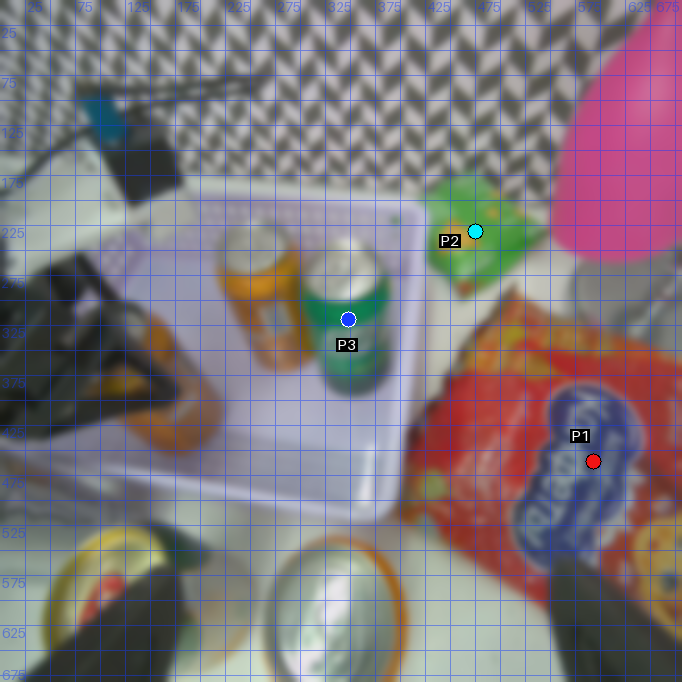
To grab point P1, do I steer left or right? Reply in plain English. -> For point P1, it's right.
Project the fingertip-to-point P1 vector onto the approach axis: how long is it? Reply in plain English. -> 13.4 centimetres more.
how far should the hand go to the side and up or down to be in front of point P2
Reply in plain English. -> About 13.3 centimetres to the right and 2.1 centimetres up.
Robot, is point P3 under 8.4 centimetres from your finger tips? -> No.
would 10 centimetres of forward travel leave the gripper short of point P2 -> Yes.
